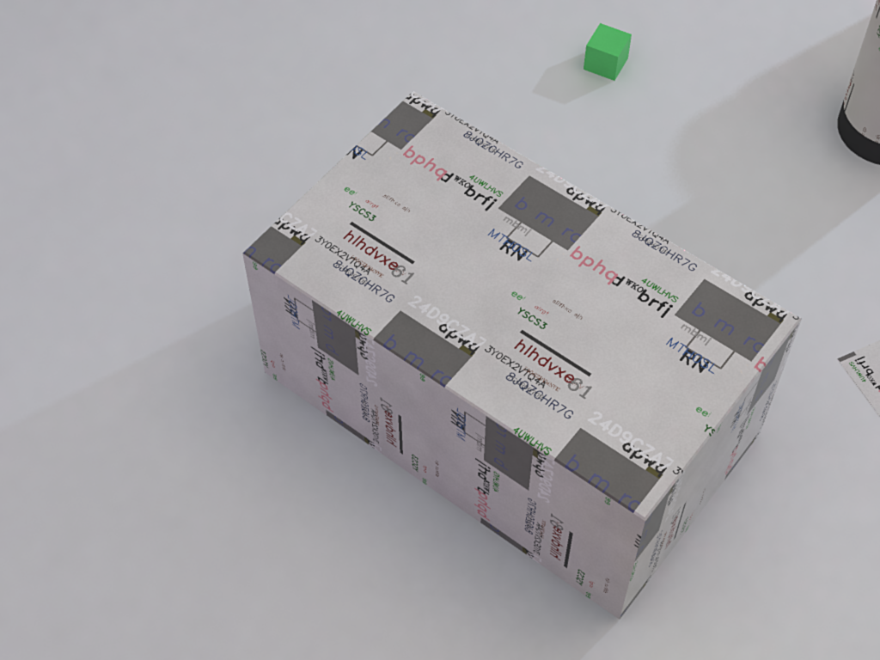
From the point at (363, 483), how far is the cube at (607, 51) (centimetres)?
26.6
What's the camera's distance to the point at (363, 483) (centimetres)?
64.4
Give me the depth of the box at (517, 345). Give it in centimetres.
57.2
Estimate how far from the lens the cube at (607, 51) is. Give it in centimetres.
75.9
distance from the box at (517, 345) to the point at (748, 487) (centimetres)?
14.0
